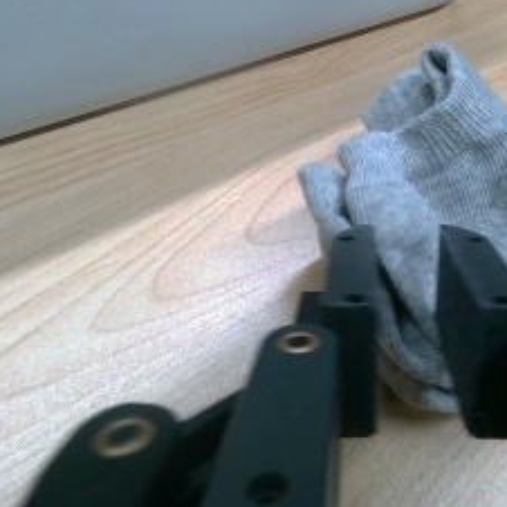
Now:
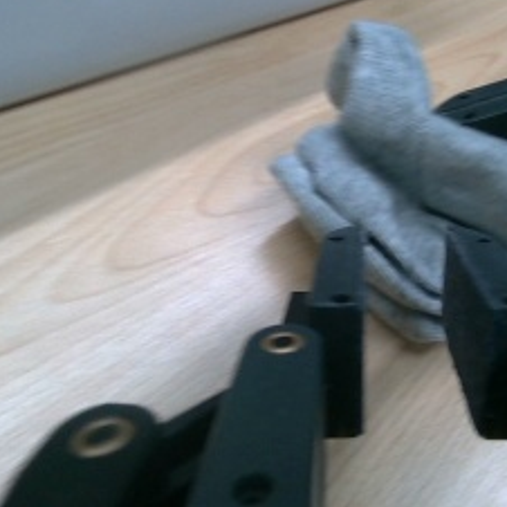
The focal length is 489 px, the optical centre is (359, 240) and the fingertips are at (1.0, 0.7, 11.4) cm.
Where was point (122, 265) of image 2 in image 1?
[166, 294]
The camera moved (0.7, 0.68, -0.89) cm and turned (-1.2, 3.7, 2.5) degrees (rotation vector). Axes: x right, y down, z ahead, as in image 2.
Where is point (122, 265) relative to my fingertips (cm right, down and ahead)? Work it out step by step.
Same point in image 1: (166, 294)
Lens distortion: small
With the camera's turn undone = (166, 294) rotated by (1.2, -3.7, -2.5) degrees = (131, 294)
Disparity in y = 294 - 265 = 29 px
Pixels from centre = 294 - 240 = 54 px
Depth = (focal length × move down - pixels from centre × move ahead) / disparity = (489 × 0.68 - 54 × (-0.89)) / 29 = (332.52 - (-48.06)) / 29 = 380.58 / 29 = 13.1 cm
Right of the camera = (x - centre x) × depth / focal length = (122 - 359) × 13.1 / 489 = -6.3 cm
Down from the camera = (y - centre y) × depth / focal length = (265 - 240) × 13.1 / 489 = 0.7 cm
From the fingertips = (right, down, depth) - fingertips = (-6.3, 0.7, 13.1) - (1.0, 0.7, 11.4) = (-7.3, 0.0, 1.7) cm
If I closed now, would that point be between the fingertips? no
